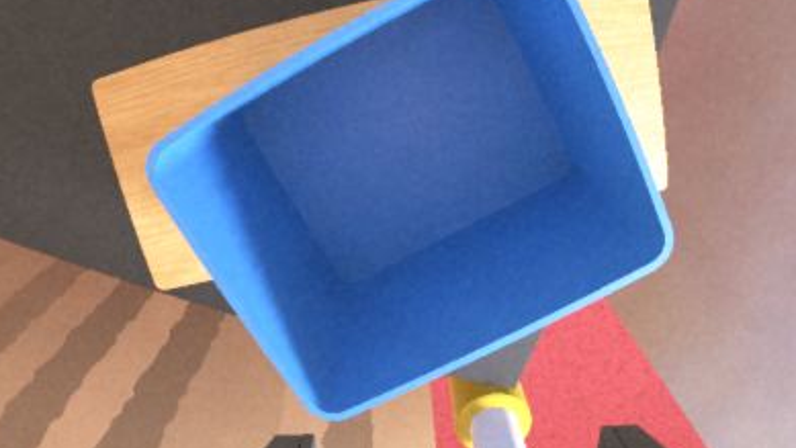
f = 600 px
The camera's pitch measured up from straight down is 18 degrees.
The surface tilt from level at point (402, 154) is 0 degrees.
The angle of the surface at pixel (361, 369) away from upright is 0 degrees.
